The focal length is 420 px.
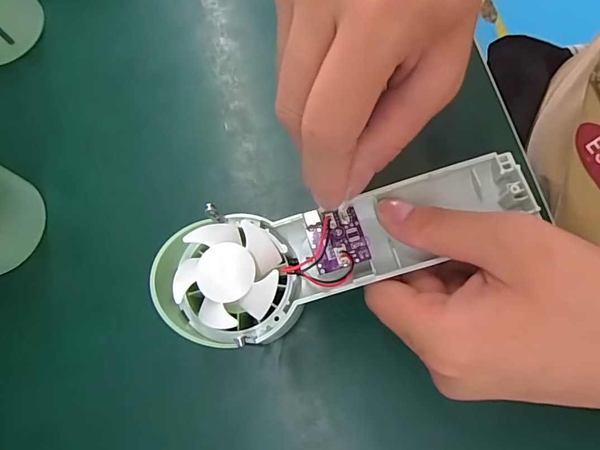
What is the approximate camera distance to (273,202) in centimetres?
24.1

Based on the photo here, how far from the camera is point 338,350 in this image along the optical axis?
0.22m

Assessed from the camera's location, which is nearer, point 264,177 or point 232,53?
point 264,177

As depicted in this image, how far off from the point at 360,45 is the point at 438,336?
0.11m

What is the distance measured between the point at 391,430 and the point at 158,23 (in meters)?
0.28

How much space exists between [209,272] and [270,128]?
0.360 feet

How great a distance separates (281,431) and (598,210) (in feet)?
0.69

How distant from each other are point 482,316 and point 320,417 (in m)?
0.10

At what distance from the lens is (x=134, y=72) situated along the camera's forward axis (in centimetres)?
27.3

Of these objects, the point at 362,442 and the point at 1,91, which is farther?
the point at 1,91

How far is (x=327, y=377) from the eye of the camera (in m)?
0.21

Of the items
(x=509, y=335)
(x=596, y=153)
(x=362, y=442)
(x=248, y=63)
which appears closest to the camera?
(x=509, y=335)

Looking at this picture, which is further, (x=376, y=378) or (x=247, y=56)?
(x=247, y=56)

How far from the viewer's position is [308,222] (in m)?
0.20

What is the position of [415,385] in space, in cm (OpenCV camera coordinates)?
(5.9, 8.1, 21.4)

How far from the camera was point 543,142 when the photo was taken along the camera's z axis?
0.28 m

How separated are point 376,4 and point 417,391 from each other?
177 mm

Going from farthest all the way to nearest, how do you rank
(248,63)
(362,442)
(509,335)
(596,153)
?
(248,63) > (596,153) > (362,442) > (509,335)

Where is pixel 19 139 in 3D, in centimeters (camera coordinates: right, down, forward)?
(-17.7, -5.4, 26.7)

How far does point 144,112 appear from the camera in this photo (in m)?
0.27

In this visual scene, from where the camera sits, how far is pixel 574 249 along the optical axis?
155 mm

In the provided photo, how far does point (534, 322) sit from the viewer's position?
0.486ft

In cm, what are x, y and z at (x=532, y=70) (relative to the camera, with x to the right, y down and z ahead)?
(19.7, -13.1, 35.8)
